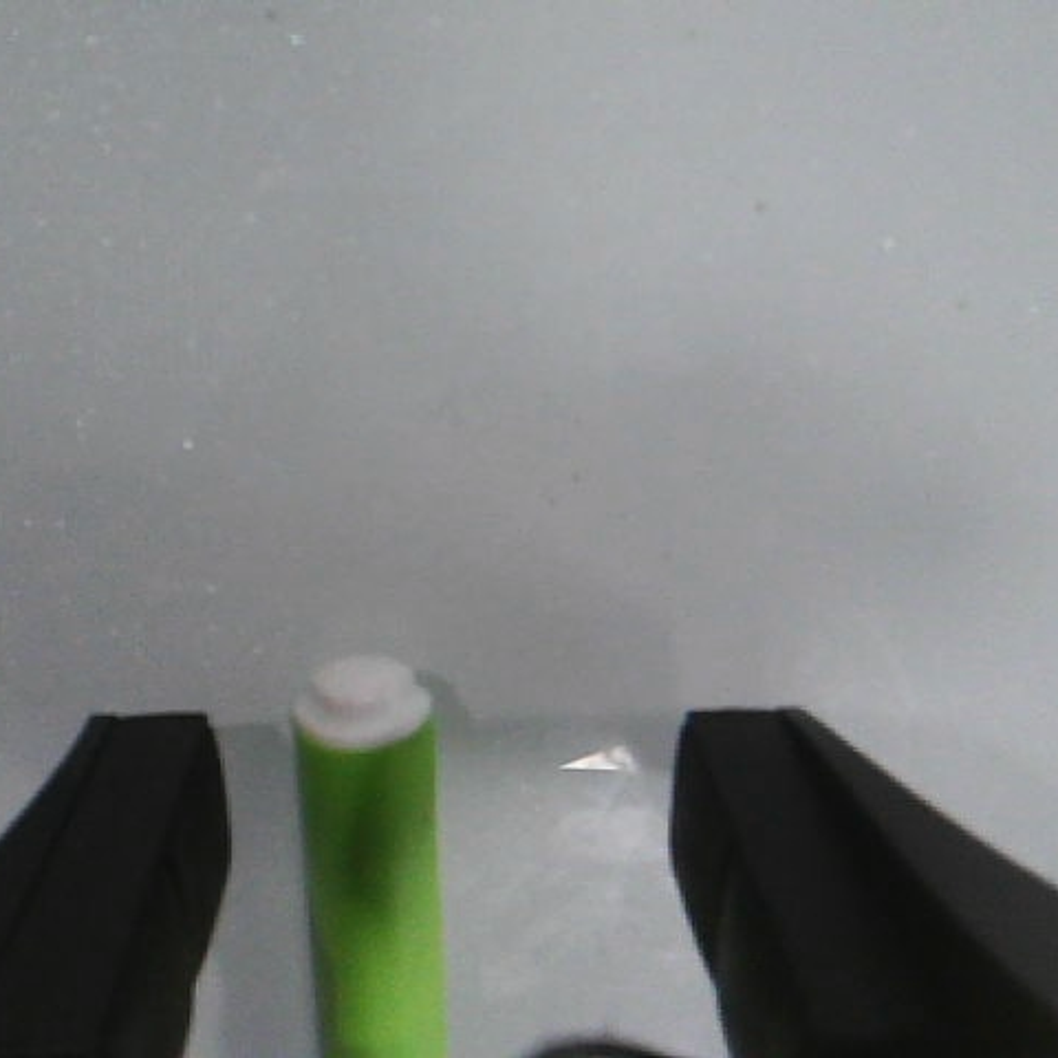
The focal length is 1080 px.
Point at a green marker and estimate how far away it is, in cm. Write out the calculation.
Pixel: (364, 721)
Edge pixels: (307, 860), (437, 855)
Size in pixels = √((437 − 307)² + (860 − 855)²) = 130 px
Physical size ≈ 1.5 cm
Distance = focal length × physical size ÷ size in pixels = 1080 × 1.5 ÷ 130 = 12.5 cm
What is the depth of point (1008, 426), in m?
0.123
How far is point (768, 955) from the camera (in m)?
0.083
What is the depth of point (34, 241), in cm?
11.8
